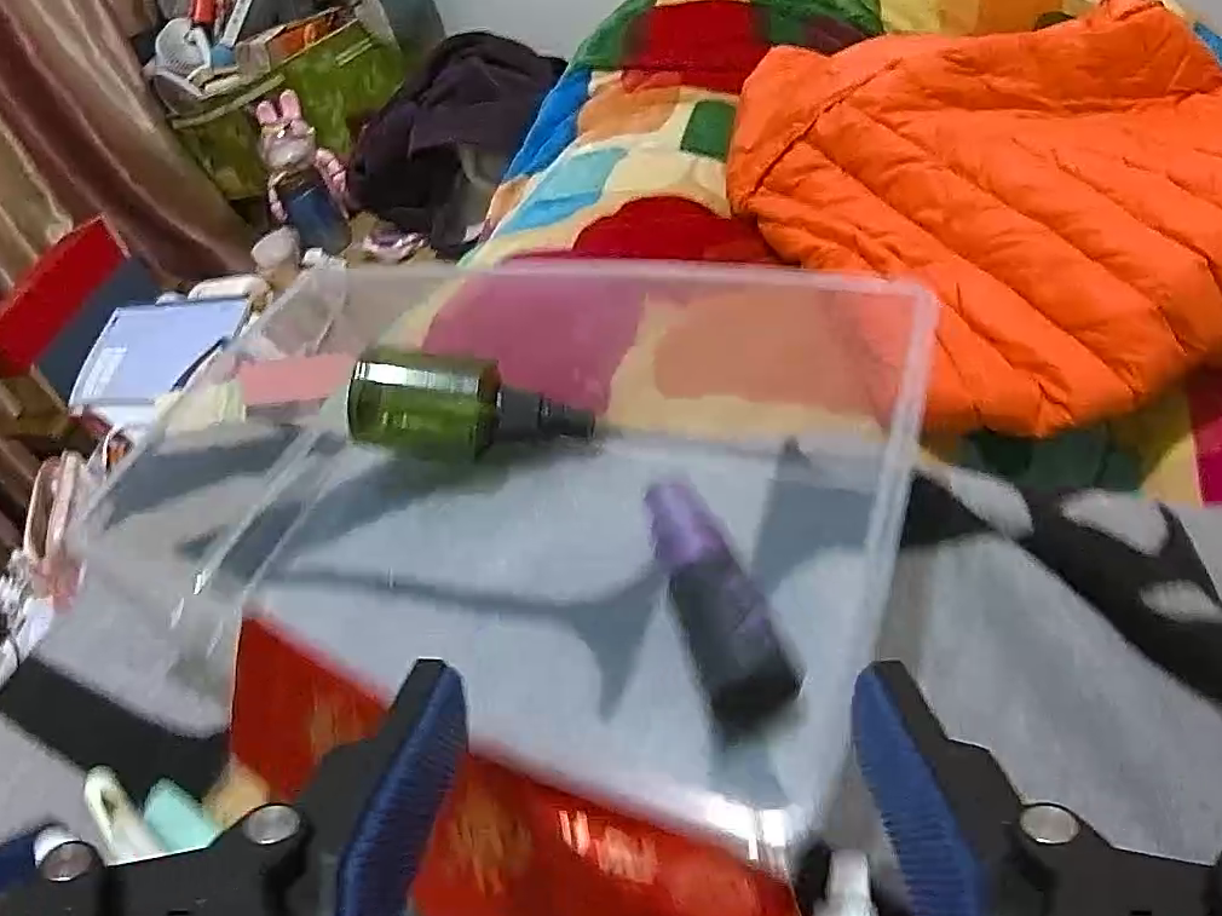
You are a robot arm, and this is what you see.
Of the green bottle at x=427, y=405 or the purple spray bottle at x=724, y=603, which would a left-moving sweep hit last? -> the green bottle
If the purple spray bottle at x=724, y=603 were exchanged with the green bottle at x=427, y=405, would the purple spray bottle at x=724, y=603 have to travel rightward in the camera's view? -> no
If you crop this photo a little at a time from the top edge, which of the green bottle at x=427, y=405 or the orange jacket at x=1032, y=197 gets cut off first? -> the orange jacket
